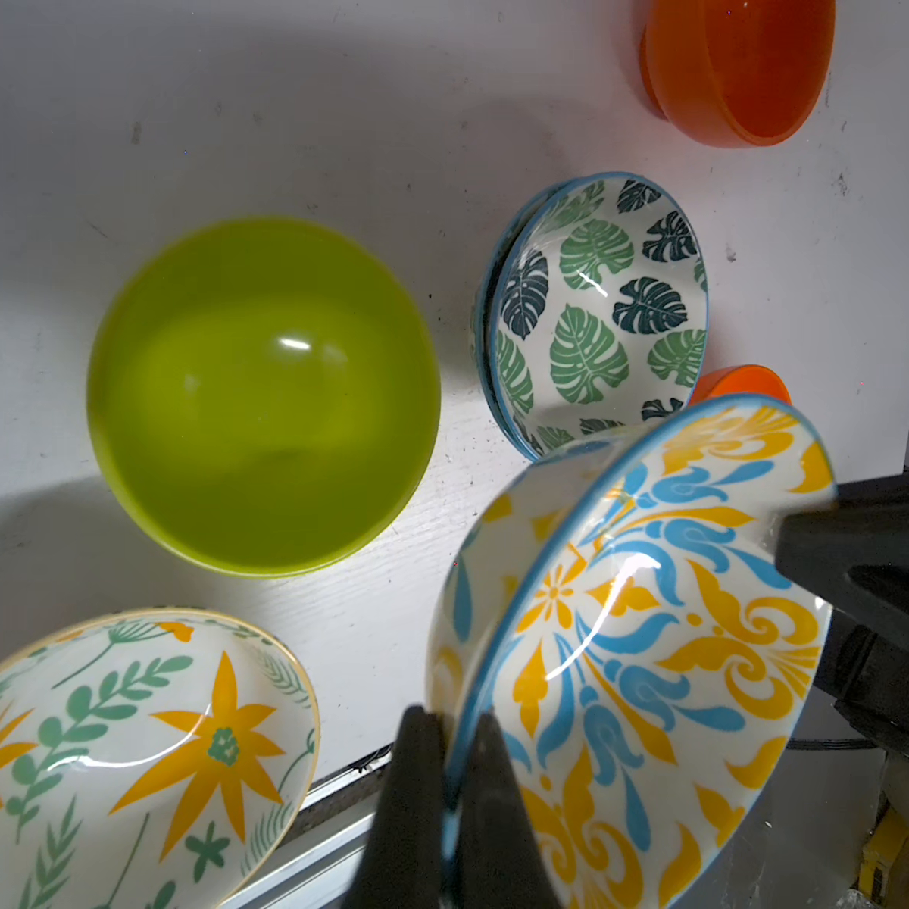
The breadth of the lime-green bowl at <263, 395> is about 10.7 centimetres.
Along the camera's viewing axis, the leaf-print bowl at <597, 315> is 25.0 centimetres out.
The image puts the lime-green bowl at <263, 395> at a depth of 20.6 centimetres.
